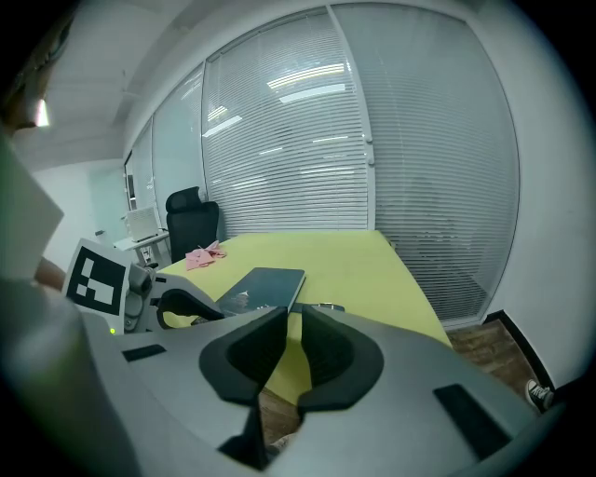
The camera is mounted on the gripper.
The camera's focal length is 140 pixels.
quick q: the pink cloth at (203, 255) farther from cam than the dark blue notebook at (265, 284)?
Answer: Yes.
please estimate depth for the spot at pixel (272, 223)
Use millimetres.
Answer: It's 802 millimetres away.
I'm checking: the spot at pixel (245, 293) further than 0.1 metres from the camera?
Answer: Yes.
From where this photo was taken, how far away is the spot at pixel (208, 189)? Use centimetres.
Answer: Its depth is about 89.7 centimetres.
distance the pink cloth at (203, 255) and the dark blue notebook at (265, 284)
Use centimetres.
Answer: Just about 34.9 centimetres.
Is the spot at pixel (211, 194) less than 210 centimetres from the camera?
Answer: Yes.
